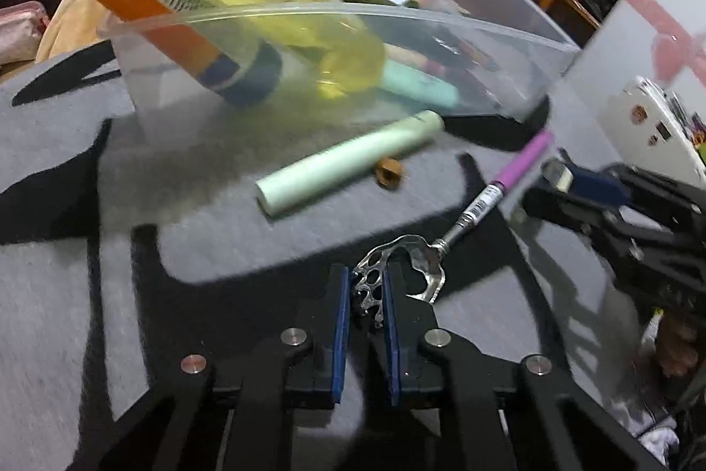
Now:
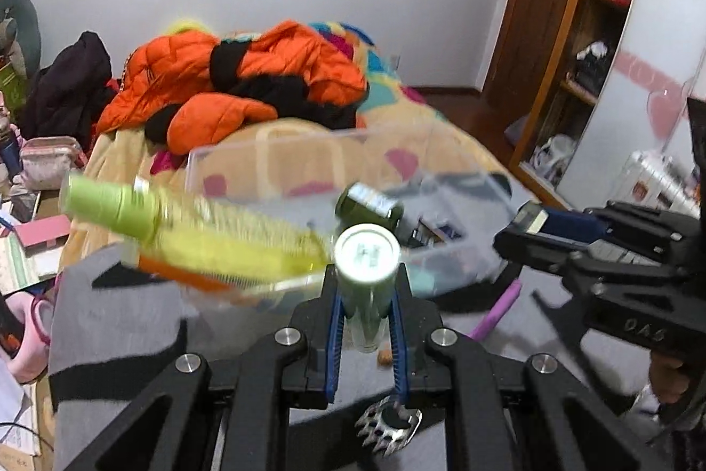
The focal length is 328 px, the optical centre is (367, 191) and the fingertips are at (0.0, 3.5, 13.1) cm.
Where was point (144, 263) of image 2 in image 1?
out of view
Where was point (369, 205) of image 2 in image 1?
out of view
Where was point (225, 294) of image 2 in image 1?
[163, 33]
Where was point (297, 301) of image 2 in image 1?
[275, 77]
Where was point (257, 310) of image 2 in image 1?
[211, 85]
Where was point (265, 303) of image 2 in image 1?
[224, 67]
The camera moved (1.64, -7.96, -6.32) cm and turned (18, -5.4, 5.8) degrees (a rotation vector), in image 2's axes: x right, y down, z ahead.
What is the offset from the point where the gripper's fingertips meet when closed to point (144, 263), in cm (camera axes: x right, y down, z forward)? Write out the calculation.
Match in image 1: out of view, so can't triangulate
Estimated depth ≈ 12.9 cm
Right of the camera ≈ -10.8 cm
Down from the camera ≈ 3.5 cm
Offset = (right, down, depth) - fingertips = (-10.8, 3.5, 12.9) - (0.0, 3.5, 13.1) = (-10.8, 0.0, -0.2) cm
Between the fingers? no
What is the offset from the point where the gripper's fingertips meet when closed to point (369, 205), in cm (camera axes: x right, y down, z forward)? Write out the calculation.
Match in image 1: out of view, so can't triangulate
Estimated depth ≈ 28.5 cm
Right of the camera = (x - centre x) · depth / focal length = (369 - 367) · 28.5 / 328 = 0.2 cm
Down from the camera = (y - centre y) · depth / focal length = (205 - 191) · 28.5 / 328 = 1.2 cm
Offset = (right, down, depth) - fingertips = (0.2, 1.2, 28.5) - (0.0, 3.5, 13.1) = (0.2, -2.3, 15.4) cm
Between the fingers? no
